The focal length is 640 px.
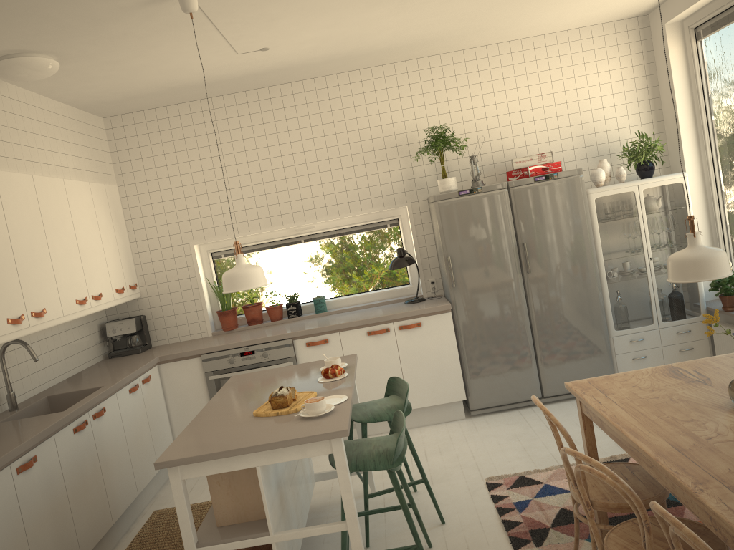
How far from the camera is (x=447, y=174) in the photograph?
5308 mm

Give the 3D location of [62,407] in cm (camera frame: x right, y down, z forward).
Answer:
(-195, 88, 407)

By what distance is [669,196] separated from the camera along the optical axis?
4.86 meters

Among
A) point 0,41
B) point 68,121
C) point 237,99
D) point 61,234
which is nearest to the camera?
point 0,41

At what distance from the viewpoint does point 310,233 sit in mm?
5507

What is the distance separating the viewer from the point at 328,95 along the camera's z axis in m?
5.27

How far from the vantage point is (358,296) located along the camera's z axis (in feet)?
18.2

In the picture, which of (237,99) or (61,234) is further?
(237,99)

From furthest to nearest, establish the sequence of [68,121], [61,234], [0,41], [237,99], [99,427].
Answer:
[237,99] → [68,121] → [61,234] → [99,427] → [0,41]

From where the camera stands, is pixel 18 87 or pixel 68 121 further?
pixel 68 121

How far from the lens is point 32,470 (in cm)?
307

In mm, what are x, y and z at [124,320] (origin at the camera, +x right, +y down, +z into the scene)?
(-1993, 412, 5222)

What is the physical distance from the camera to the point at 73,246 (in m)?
4.36

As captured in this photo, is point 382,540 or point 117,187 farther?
point 117,187

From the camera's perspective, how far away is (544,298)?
486 cm

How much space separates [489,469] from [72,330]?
3.21 meters

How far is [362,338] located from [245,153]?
184 cm

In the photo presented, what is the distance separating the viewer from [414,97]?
207 inches

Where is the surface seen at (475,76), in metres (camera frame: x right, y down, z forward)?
(0.90, -1.60, 5.24)

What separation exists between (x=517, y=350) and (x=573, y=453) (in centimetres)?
292

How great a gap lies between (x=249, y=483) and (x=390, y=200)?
3.08 meters

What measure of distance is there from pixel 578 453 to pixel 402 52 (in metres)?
3.75

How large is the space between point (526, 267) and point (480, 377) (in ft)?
3.00
